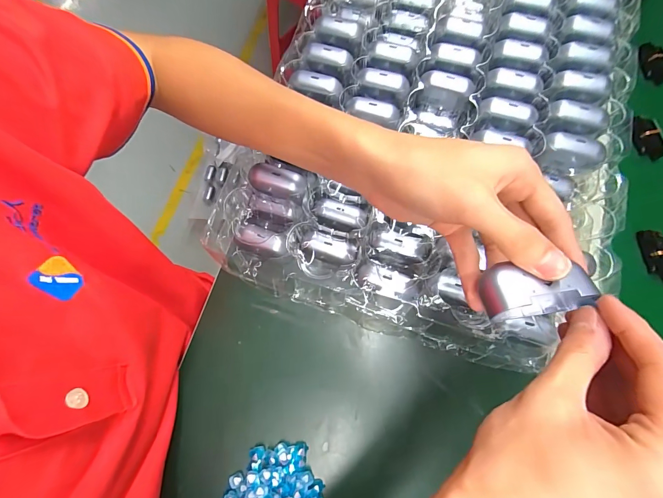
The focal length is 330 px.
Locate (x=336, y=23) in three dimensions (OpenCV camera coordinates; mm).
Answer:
(5, -255, 370)

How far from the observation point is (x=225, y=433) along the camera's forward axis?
323 millimetres

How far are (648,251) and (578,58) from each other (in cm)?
21.9

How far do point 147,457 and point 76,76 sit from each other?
0.910 ft

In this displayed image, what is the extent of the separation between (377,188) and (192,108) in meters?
0.194

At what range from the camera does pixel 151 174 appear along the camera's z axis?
4.328 ft

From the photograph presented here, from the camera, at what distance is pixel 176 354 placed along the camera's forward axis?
306 millimetres

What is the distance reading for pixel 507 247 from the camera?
0.590 feet

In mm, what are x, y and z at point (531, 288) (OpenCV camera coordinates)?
(107, 21, 176)

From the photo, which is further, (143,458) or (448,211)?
(143,458)

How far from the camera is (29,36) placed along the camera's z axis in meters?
0.188

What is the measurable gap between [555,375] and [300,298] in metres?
0.233

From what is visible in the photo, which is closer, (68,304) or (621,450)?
(621,450)

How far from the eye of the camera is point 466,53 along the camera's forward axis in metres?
0.351

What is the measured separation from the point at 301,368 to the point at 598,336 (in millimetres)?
246

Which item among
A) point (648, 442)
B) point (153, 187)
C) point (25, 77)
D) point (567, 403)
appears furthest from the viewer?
point (153, 187)

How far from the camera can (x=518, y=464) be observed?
150 mm

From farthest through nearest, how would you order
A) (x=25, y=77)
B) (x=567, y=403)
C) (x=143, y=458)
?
(x=143, y=458), (x=25, y=77), (x=567, y=403)

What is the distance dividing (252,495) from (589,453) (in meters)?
0.270

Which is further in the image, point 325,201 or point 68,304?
point 325,201

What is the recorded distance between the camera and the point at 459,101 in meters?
0.348

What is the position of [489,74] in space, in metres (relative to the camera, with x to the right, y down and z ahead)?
(0.169, -0.186, 0.350)

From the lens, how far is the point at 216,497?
0.304 meters
